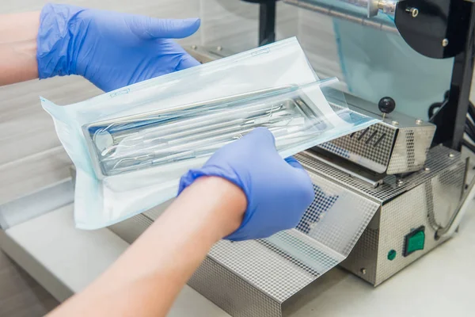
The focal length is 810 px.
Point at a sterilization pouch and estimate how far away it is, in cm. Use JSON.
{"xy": [191, 126], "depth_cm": 81.6}
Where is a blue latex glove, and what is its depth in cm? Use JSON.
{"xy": [109, 45], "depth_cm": 92.4}
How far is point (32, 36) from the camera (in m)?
0.92
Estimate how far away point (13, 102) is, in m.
1.00
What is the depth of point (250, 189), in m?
0.69
